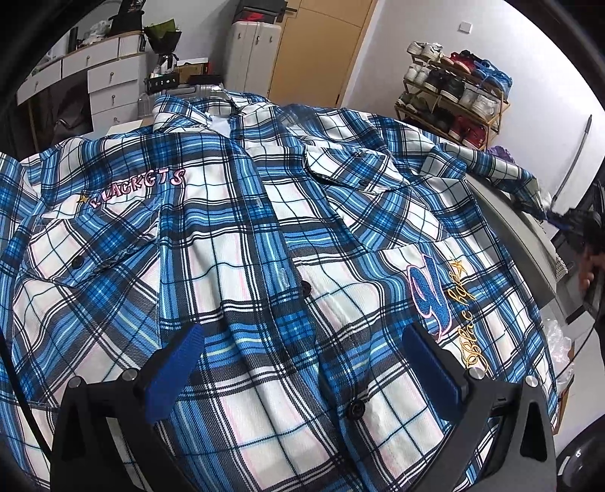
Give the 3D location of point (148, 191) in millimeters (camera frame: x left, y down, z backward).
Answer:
(125, -52, -154)

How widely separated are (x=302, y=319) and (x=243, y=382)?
45mm

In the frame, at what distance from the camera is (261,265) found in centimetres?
13.4

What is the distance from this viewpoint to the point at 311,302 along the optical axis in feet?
0.420

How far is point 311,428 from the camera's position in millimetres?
86

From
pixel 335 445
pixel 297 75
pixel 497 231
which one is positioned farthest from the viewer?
pixel 297 75

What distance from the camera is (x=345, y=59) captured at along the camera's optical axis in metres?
1.586

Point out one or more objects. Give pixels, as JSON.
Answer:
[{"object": "large blue-and-white plaid shirt", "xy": [264, 235]}, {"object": "sleeve", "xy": [495, 170]}, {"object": "grey table", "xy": [503, 219]}]

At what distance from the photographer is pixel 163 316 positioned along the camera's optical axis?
106 mm

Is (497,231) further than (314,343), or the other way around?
(497,231)

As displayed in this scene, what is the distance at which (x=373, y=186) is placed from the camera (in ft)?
0.884

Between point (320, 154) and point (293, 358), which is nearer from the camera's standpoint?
point (293, 358)

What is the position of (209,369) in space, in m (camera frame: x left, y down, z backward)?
(0.044, 0.054, -0.094)

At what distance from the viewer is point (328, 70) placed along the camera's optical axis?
164.6 cm

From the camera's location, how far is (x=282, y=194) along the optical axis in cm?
22.3

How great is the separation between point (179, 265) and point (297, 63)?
2154 millimetres

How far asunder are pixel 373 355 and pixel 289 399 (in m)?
0.052

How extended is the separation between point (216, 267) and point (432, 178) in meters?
0.324
